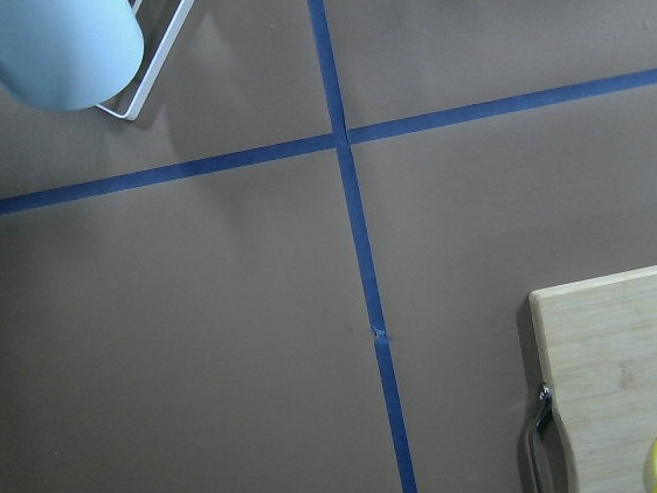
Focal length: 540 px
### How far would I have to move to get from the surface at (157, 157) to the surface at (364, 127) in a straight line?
They're about 5.4 inches apart.

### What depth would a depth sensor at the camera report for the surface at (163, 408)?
The depth is 14.7 inches.

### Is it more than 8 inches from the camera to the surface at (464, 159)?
Yep.

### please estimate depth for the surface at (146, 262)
I'd say 14.5 inches.

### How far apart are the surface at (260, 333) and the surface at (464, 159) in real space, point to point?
Around 7.1 inches.

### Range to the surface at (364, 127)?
Roughly 14.1 inches from the viewpoint.

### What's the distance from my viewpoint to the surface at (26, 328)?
About 14.7 inches from the camera.

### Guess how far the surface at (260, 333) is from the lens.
Roughly 14.5 inches from the viewpoint.

